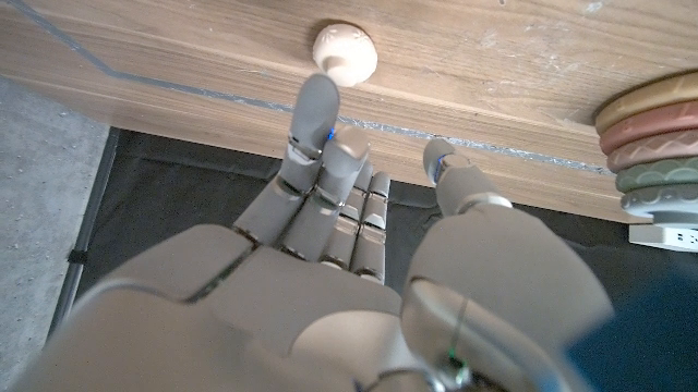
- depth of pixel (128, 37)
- 9.1 inches
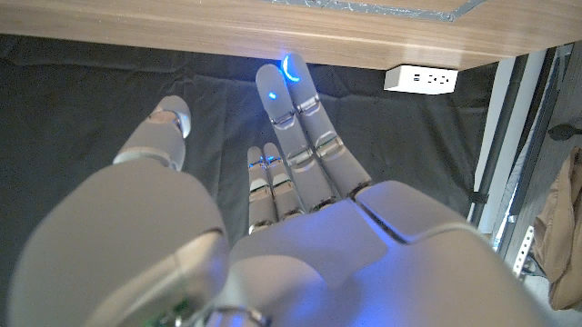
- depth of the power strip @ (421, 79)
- 18.3 inches
